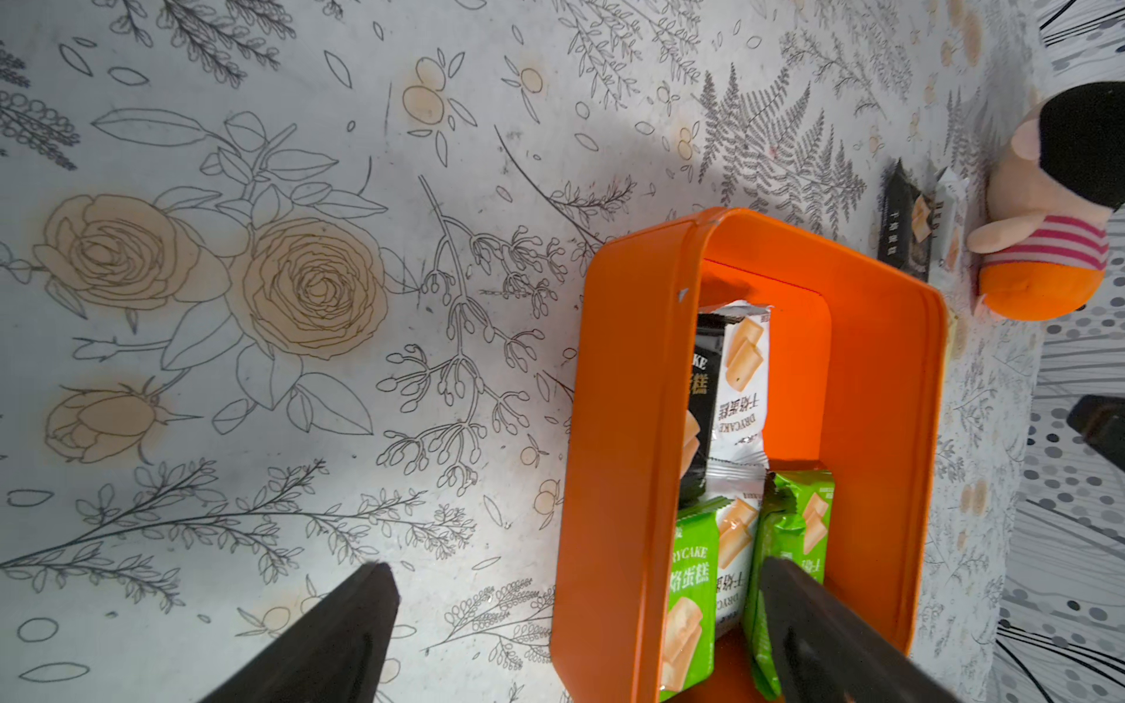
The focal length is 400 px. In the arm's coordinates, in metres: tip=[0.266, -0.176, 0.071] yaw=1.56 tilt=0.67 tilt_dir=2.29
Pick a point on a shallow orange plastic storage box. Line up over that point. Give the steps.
Shallow orange plastic storage box: at (609, 426)
Where the gripper would land: (483, 489)
Offset right in the image ≈ 0.038 m
Offset up in the image ≈ 0.024 m
Image right, in the arm's axes = (cos(yaw), sin(yaw)) = (cos(1.56), sin(1.56)) = (0.011, 1.000)
Image up, in the arm's axes = (-sin(yaw), cos(yaw)) = (-1.000, 0.011)
Move = offset right × image right + offset up × image up = 0.038 × (0.011, 1.000) + 0.024 × (-1.000, 0.011) = (-0.024, 0.038) m
Target = tip + move = (0.266, -0.176) + (-0.024, 0.038) = (0.242, -0.138) m
Distance to move = √((-0.024)² + 0.038²) = 0.045 m
Lined up already (within 0.02 m)? 0.045 ≥ 0.02, so no
